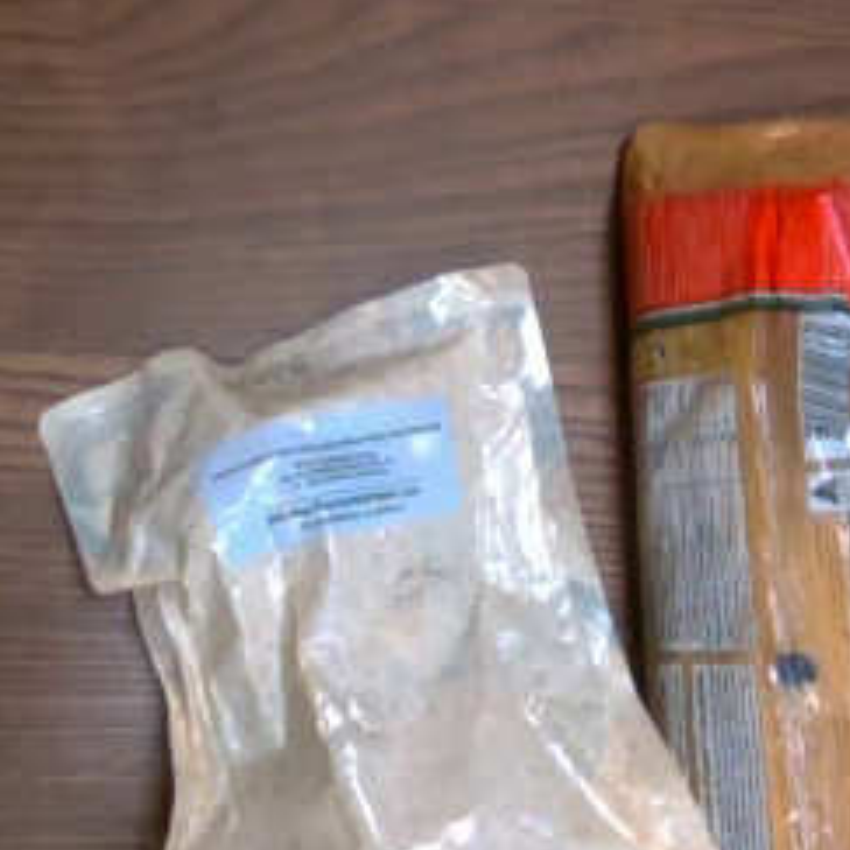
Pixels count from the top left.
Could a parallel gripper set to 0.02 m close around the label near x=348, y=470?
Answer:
No.
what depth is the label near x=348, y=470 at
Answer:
Maybe 0.308 m.
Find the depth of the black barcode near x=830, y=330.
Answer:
The depth is 0.309 m.
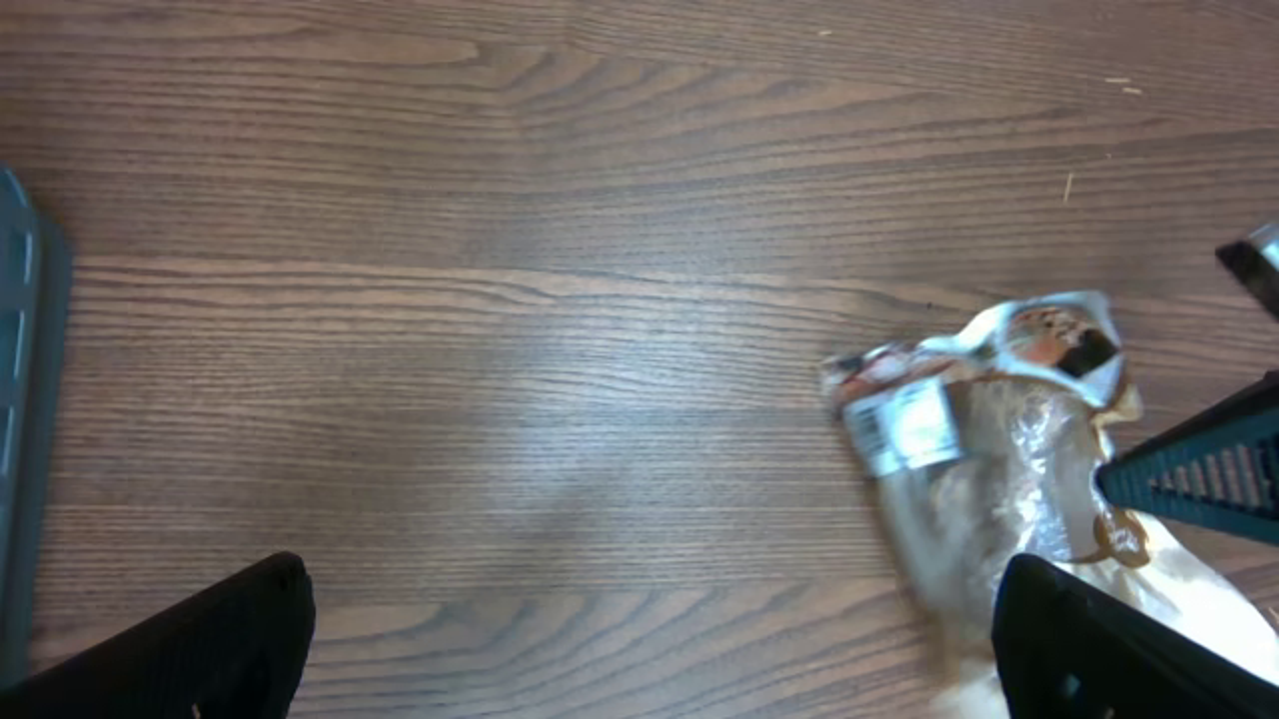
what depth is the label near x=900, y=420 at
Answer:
Maybe 0.344 m.
